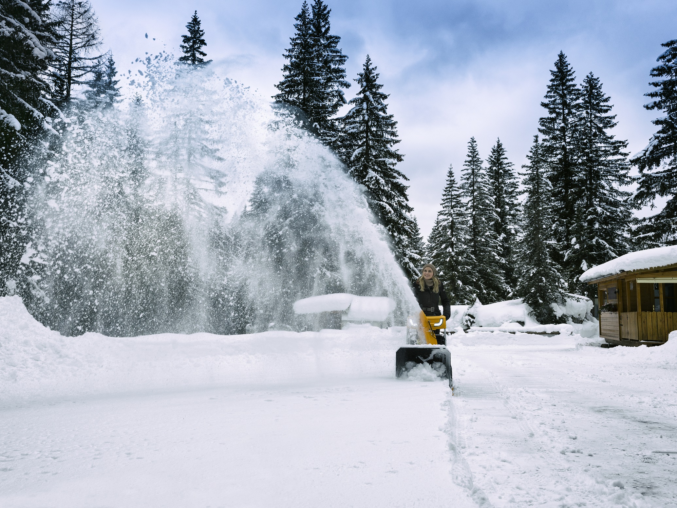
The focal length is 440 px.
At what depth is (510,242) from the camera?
4595cm

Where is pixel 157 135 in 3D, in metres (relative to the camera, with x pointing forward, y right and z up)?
(17.78, -7.35, 4.81)

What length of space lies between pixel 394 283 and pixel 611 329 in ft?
34.6

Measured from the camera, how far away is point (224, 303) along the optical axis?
21.1m

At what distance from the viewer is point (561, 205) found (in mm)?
34601

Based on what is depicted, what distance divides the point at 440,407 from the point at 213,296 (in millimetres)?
17034

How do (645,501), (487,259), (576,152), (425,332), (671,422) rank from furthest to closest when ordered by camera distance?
(487,259) > (576,152) > (425,332) > (671,422) > (645,501)

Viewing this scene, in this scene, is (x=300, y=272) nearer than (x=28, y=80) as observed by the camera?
No

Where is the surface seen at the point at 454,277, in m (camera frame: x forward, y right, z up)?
(39.22, 10.34, -2.10)

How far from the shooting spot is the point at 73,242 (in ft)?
51.5

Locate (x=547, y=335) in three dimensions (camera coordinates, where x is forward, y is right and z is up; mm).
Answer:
(26630, 12690, -4944)

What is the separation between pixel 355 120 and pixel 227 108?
10.1 m

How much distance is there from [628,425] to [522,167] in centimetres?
4453

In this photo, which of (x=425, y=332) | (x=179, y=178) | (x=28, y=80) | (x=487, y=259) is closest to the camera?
(x=425, y=332)

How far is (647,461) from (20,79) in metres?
18.7

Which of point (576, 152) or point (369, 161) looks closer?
point (369, 161)

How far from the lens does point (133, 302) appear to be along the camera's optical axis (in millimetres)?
17949

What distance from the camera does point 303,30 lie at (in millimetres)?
27094

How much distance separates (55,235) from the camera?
591 inches

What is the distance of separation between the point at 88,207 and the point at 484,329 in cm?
2227

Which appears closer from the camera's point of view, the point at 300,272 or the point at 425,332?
the point at 425,332

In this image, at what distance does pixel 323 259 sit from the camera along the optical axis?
72.3 feet

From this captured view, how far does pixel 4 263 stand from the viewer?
539 inches
